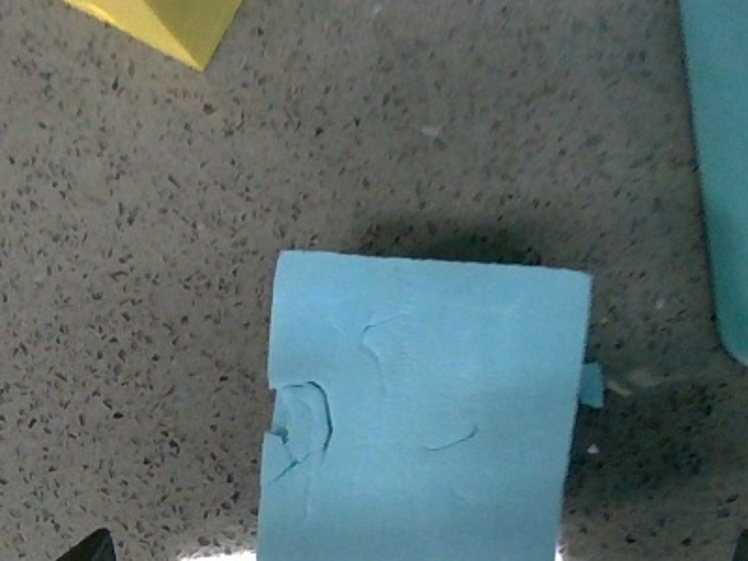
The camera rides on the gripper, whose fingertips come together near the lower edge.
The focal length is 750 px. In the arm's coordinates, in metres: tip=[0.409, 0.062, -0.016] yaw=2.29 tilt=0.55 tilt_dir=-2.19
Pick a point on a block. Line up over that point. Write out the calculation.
Block: pixel (425, 378)
Going straight down, the gripper lands at: (418, 510)
Offset right in the picture: about 0.001 m
Offset up in the picture: about 0.024 m
Picture right, in the arm's axes = (cos(yaw), sin(yaw)) = (cos(2.29), sin(2.29)) = (-0.659, 0.752)
Picture up, in the arm's axes = (-sin(yaw), cos(yaw)) = (-0.752, -0.659)
Move = offset right * picture right + offset up * picture up = 0.001 * (-0.659, 0.752) + 0.024 * (-0.752, -0.659) = (-0.019, -0.015) m
Goal = tip + move = (0.409, 0.062) + (-0.019, -0.015) = (0.390, 0.047) m
Length of the move = sqrt((-0.019)^2 + (-0.015)^2) = 0.024 m
Lined up already (within 0.02 m)? 0.024 >= 0.02, so no
